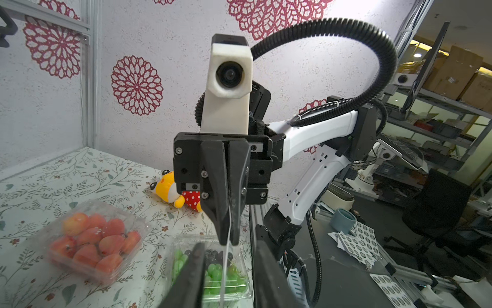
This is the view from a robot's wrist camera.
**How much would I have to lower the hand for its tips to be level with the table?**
The drop is 13 in.

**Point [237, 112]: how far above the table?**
Its height is 15 in.

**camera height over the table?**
The camera is at 16 in.

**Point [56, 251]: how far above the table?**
Its height is 2 in.

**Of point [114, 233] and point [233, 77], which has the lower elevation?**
It's point [114, 233].

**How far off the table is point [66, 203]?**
Its height is 0 in.

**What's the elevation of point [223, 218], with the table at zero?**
Its height is 13 in.

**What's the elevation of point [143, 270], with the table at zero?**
Its height is 0 in.

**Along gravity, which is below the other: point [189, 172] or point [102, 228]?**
It's point [102, 228].

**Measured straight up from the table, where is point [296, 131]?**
It's 14 in up.

